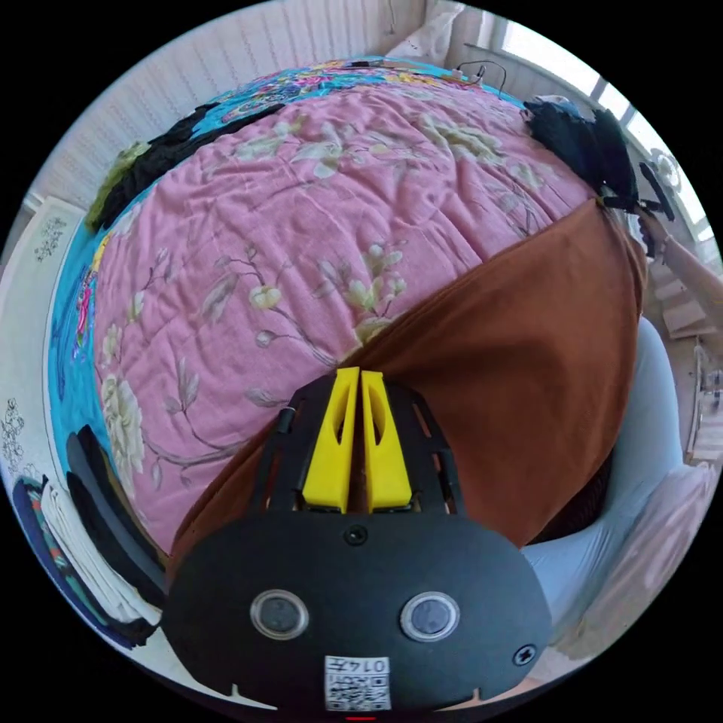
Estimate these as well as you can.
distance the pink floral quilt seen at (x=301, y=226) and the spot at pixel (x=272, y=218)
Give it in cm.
Approximately 4.3 cm
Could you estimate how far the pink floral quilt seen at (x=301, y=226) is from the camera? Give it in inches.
Approximately 7.4 in
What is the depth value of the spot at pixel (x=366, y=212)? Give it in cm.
Approximately 19.1 cm
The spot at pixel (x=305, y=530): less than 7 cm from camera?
Yes
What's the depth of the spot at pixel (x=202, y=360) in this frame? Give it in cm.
Approximately 17.3 cm
